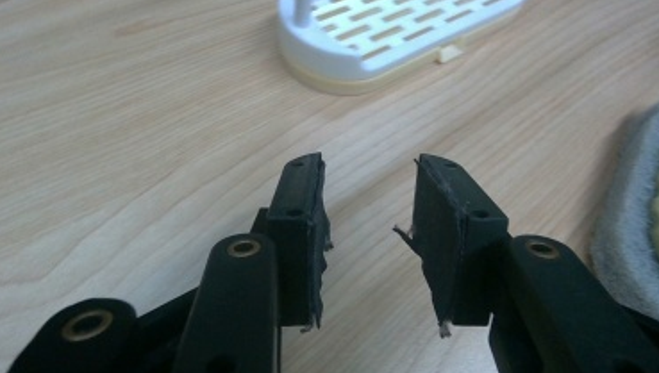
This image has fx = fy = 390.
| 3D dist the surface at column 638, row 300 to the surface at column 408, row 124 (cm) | 11.6 |
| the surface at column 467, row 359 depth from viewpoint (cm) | 14.1 |
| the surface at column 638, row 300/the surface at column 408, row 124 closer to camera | surface at column 638, row 300 |
